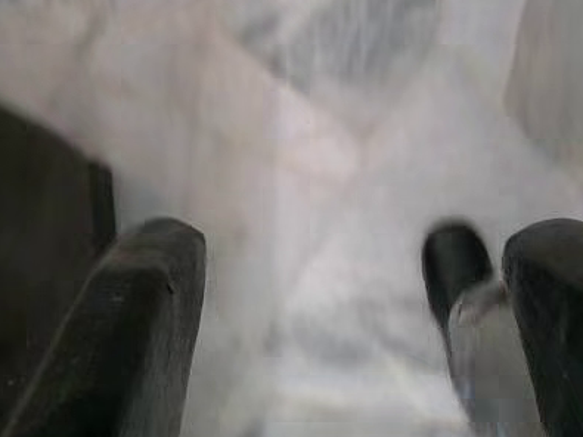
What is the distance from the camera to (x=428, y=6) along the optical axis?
0.607 metres

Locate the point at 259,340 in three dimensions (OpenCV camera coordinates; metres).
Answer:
(-0.034, 0.133, 0.660)

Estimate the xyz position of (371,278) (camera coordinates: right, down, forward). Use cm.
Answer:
(8.5, 6.3, 63.5)

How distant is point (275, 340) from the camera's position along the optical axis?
657mm

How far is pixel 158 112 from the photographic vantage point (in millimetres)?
668

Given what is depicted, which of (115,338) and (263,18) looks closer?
(115,338)

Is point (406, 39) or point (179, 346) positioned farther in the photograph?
point (406, 39)

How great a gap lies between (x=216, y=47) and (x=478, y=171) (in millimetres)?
309

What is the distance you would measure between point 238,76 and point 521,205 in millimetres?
328

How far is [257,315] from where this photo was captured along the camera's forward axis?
659 millimetres

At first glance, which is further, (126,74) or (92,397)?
(126,74)

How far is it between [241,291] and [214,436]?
167 mm

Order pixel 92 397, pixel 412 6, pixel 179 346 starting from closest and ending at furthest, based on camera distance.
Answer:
pixel 92 397 → pixel 179 346 → pixel 412 6

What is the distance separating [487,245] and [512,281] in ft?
1.780

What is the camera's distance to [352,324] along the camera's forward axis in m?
0.641

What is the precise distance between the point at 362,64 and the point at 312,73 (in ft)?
0.176

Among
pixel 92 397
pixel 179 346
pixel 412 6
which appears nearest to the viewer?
pixel 92 397

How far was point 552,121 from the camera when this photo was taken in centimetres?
59.2

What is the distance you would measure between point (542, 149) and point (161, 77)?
1.351 feet

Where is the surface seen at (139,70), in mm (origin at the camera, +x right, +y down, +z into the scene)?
(-168, -165, 670)

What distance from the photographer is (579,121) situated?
588 mm

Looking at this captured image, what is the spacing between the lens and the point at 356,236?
636mm

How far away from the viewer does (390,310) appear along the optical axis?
2.077ft
